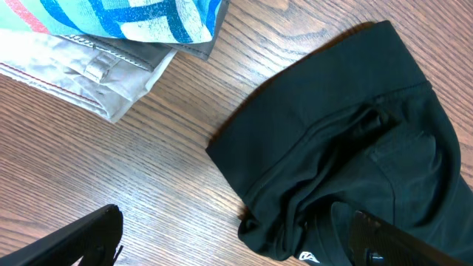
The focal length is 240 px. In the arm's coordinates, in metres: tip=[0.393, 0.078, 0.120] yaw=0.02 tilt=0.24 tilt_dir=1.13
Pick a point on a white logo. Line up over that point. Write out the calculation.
White logo: at (306, 254)
Where the gripper would land: (221, 140)
Offset right in the image: about 0.073 m
Offset up in the image: about -0.097 m
Image right, in the arm's axes = (cos(yaw), sin(yaw)) = (cos(0.02), sin(0.02)) = (1.000, 0.020)
Image up, in the arm's axes = (-sin(yaw), cos(yaw)) = (-0.020, 1.000)
Move = offset right * image right + offset up * image up = 0.073 * (1.000, 0.020) + (-0.097) * (-0.020, 1.000) = (0.075, -0.096) m
Target = tip + move = (0.393, 0.078) + (0.075, -0.096) = (0.468, -0.018) m
Length of the move = sqrt(0.075^2 + (-0.096)^2) = 0.122 m
Lined up before the move (within 0.02 m)? 0.122 >= 0.02, so no
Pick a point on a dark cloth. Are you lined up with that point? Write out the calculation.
Dark cloth: at (337, 146)
Where the gripper would land: (221, 140)
Offset right in the image: about 0.103 m
Offset up in the image: about -0.005 m
Image right, in the arm's axes = (cos(yaw), sin(yaw)) = (cos(0.02), sin(0.02)) = (1.000, 0.020)
Image up, in the arm's axes = (-sin(yaw), cos(yaw)) = (-0.020, 1.000)
Move = offset right * image right + offset up * image up = 0.103 * (1.000, 0.020) + (-0.005) * (-0.020, 1.000) = (0.103, -0.003) m
Target = tip + move = (0.393, 0.078) + (0.103, -0.003) = (0.496, 0.075) m
Length of the move = sqrt(0.103^2 + (-0.003)^2) = 0.103 m
Lined up (within 0.02 m)? 0.103 >= 0.02, so no
